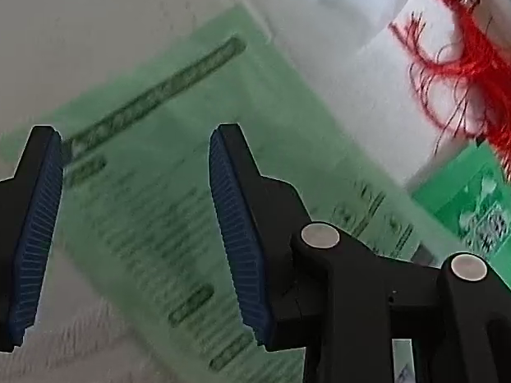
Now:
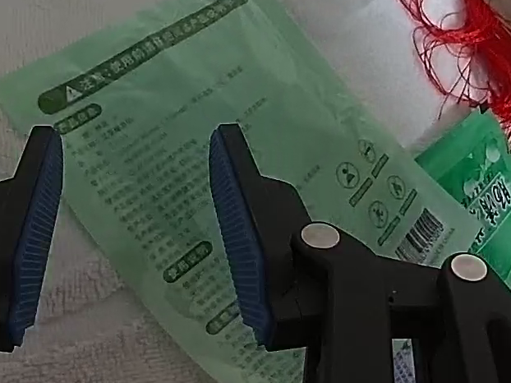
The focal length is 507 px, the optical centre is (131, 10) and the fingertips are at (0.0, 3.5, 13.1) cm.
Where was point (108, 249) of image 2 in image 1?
[113, 295]
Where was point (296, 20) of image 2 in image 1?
[293, 65]
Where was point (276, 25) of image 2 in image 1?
[274, 72]
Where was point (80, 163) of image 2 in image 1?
[87, 215]
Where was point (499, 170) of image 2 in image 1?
[495, 200]
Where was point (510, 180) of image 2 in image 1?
[506, 209]
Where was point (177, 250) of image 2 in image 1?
[180, 294]
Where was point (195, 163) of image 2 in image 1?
[197, 211]
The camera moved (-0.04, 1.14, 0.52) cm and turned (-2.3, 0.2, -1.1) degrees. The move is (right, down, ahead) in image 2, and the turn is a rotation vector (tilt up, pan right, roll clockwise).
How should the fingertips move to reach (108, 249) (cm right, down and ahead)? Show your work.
Match in image 1: (113, 295)
Lens distortion: too large to triangulate
Depth by eye ≈ 12.5 cm
Right of the camera ≈ -0.6 cm
Down from the camera ≈ 6.4 cm
From the fingertips = (right, down, depth) − fingertips = (-0.6, 6.4, 12.5) − (0.0, 3.5, 13.1) = (-0.6, 2.9, -0.6) cm
Between the fingers? no
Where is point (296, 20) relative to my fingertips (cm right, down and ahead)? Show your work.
Match in image 1: (293, 65)
Lens distortion: small
With the camera's turn undone = (293, 65) rotated by (2.3, -0.2, 1.1) degrees = (290, 48)
Disparity in y = 48 − 20 = 28 px
Pixels from centre = 48 − 10 = 38 px
Depth = (focal length × move down − pixels from centre × move ahead) / disparity = (507 × 1.14 − 38 × 0.52) / 28 = (577.98 − 19.76) / 28 = 558.22 / 28 = 19.9 cm
Right of the camera ≈ 6.7 cm
Down from the camera ≈ 0.4 cm
From the fingertips = (right, down, depth) − fingertips = (6.7, 0.4, 19.9) − (0.0, 3.5, 13.1) = (6.7, -3.1, 6.8) cm
Between the fingers? no
